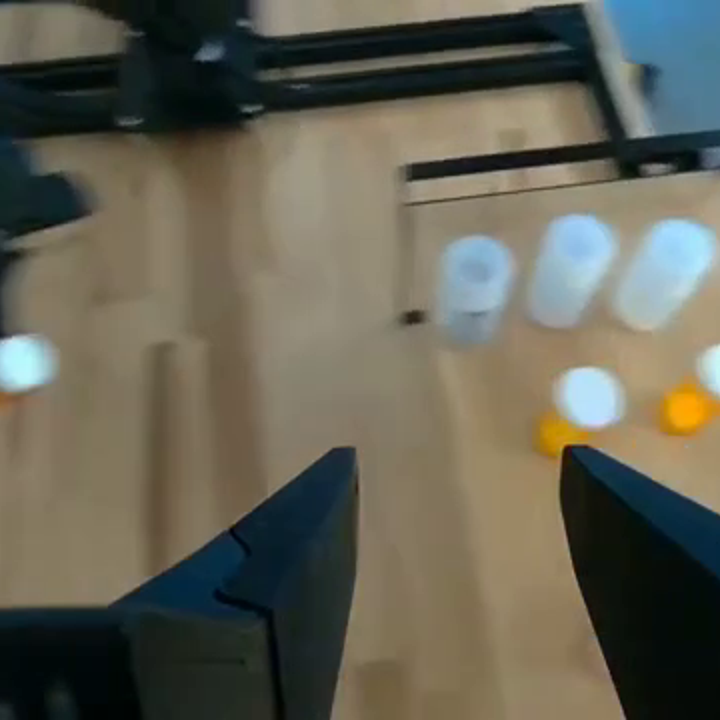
[INFO] width (the white cap at (589,391)) (millimetres): 28
[INFO] depth of the white cap at (589,391) (millimetres): 268
